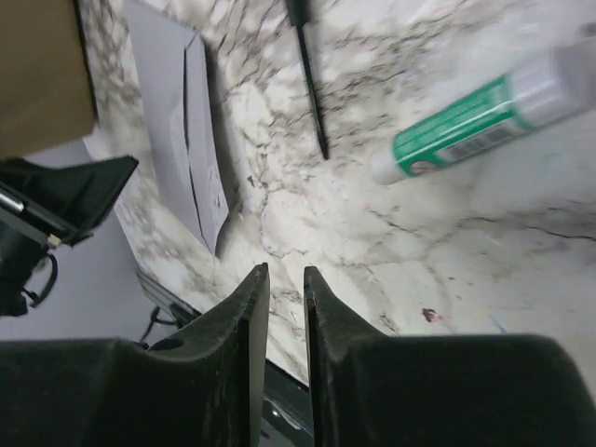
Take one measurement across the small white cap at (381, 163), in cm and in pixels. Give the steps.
Actual size ≈ 1.5 cm
Edge pixels: (374, 153), (393, 182)
Apparent size = √((393 - 374)² + (182 - 153)²) = 35 px
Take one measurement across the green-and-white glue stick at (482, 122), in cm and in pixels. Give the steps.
Actual size ≈ 1.9 cm
Edge pixels: (470, 93), (492, 146)
Apparent size = √((492 - 470)² + (146 - 93)²) = 57 px
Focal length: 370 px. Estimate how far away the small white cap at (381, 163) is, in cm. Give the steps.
Depth = focal length × actual size / apparent size = 370 × 1.5 / 35 = 15.9 cm
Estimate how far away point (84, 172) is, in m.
0.33
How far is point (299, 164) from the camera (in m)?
0.22
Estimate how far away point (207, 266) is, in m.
0.42
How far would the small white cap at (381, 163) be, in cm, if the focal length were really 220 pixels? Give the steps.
Depth = focal length × actual size / apparent size = 220 × 1.5 / 35 = 9.4 cm
